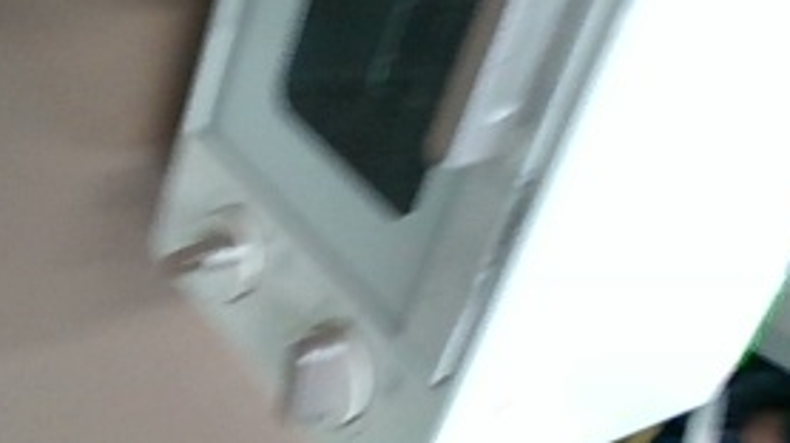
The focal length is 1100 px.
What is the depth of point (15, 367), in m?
0.50
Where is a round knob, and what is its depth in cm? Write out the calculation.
Pixel: (331, 362)
Edges: (329, 322), (329, 427)
Size in the image = 427 - 322 = 105 px
Actual size ≈ 3.7 cm
Distance = focal length × actual size / size in the image = 1100 × 3.7 / 105 = 38.8 cm
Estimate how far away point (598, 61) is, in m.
0.31
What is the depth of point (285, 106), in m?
0.43
